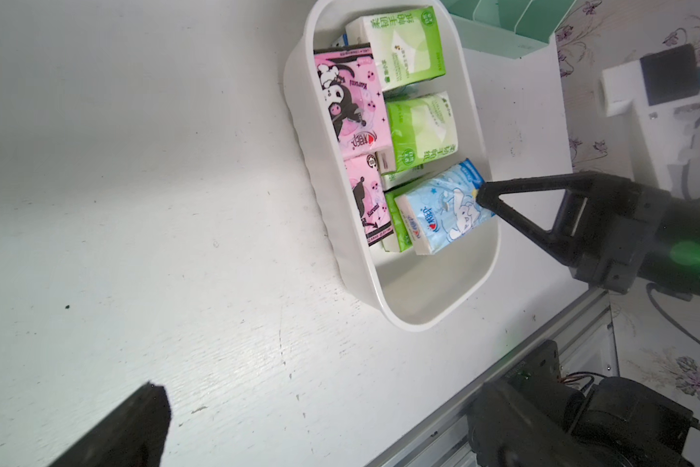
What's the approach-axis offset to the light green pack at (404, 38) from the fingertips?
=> 22.7 cm
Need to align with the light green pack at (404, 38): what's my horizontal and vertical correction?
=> Right: 6.3 cm, up: 8.5 cm
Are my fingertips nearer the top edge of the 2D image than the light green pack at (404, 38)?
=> No
